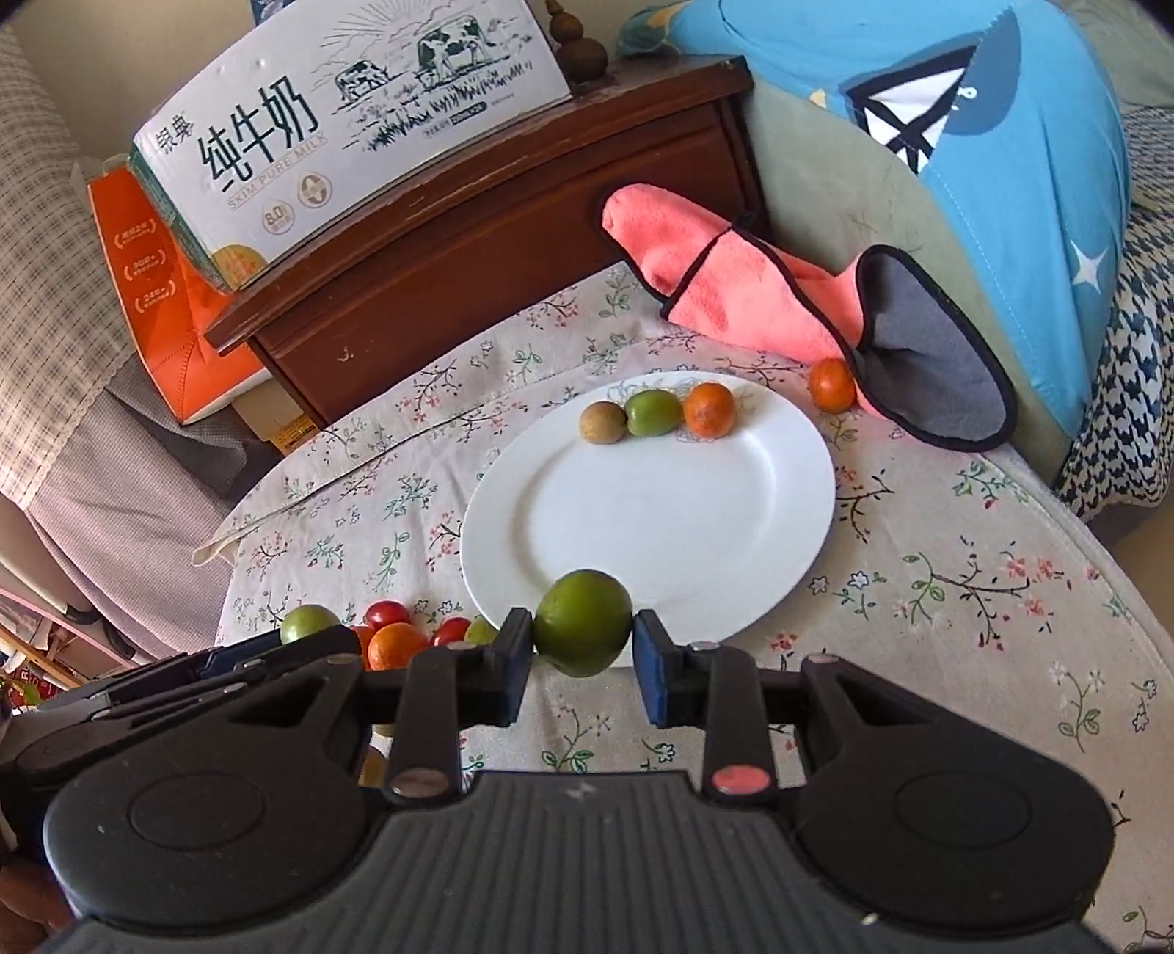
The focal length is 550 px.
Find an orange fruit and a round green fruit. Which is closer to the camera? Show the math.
Orange fruit: at (710, 409), depth ≈ 29.3 cm
Round green fruit: at (582, 633), depth ≈ 13.5 cm
Depths: 13.5 < 29.3
Answer: round green fruit
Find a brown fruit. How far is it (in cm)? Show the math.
Position in the image: (602, 423)
Edges: (578, 422), (626, 422)
Size in the image = 626 - 578 = 48 px
Actual size ≈ 2.8 cm
Depth = focal length · actual size / size in the image = 550 · 2.8 / 48 = 32.1 cm
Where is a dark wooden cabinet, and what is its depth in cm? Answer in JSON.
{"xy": [478, 243], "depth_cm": 39.4}
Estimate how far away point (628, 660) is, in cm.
23.5
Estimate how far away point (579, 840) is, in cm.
4.8
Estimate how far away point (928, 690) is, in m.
0.177
